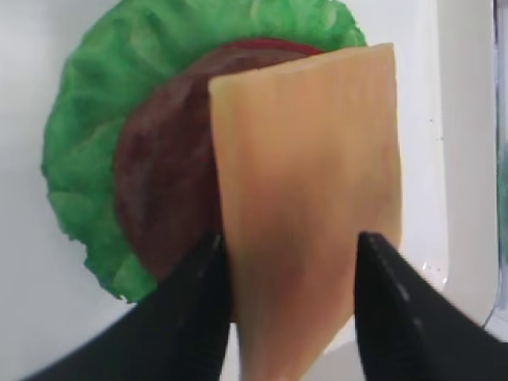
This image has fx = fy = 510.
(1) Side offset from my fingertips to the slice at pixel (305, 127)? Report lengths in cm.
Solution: 0.3 to the right
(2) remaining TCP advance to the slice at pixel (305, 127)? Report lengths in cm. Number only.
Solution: 1.6
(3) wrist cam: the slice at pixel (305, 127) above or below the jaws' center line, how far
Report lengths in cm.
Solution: 2.6 up
